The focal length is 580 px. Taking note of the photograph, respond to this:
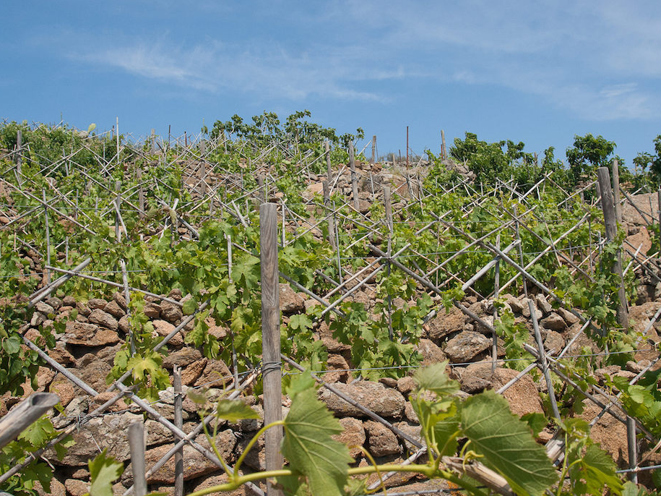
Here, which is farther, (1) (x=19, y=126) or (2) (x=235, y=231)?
(1) (x=19, y=126)

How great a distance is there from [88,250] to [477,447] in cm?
624

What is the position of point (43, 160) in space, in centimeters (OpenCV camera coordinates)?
(-874, -265, 1833)

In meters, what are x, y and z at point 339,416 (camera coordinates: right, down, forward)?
(0.06, 1.23, 4.21)

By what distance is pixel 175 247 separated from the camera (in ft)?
17.4

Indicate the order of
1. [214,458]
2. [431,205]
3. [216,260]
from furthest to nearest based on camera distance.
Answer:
[431,205]
[216,260]
[214,458]

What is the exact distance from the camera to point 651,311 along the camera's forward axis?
19.6ft

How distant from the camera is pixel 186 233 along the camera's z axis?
9375 millimetres

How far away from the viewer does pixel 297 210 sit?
10349 millimetres

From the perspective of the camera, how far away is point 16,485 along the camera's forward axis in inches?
131

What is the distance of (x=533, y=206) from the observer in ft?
31.2

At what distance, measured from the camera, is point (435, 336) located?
6371mm

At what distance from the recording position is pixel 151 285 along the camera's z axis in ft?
21.3

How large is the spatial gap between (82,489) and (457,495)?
2572mm

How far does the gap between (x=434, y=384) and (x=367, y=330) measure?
349cm

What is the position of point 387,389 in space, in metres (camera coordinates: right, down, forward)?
(0.42, 1.03, 4.22)

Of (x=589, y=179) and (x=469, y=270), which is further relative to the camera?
(x=589, y=179)

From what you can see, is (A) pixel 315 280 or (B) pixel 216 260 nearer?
(B) pixel 216 260

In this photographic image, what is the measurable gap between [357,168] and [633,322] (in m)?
13.6

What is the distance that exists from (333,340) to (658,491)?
3.30 metres

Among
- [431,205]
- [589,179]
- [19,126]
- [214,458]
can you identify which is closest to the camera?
[214,458]

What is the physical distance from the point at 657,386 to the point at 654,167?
61.8ft

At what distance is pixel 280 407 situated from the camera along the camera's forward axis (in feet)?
8.48
